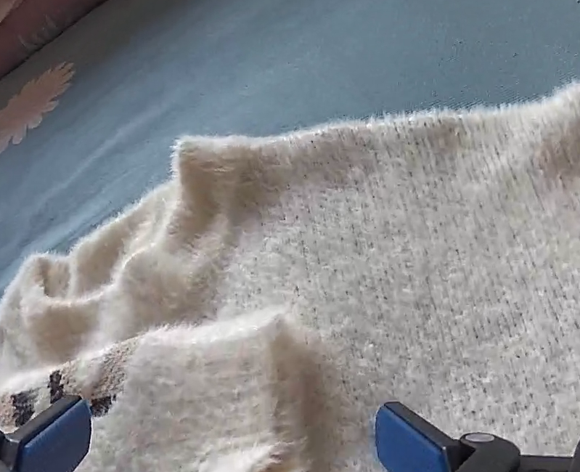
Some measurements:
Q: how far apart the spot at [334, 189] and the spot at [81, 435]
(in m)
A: 0.132 meters
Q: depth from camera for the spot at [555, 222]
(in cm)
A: 16.0 centimeters
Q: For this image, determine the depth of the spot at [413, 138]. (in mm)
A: 206 millimeters
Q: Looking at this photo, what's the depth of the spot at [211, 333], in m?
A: 0.190 meters
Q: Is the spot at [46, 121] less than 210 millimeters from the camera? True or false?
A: false
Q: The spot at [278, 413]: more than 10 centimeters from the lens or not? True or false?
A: true
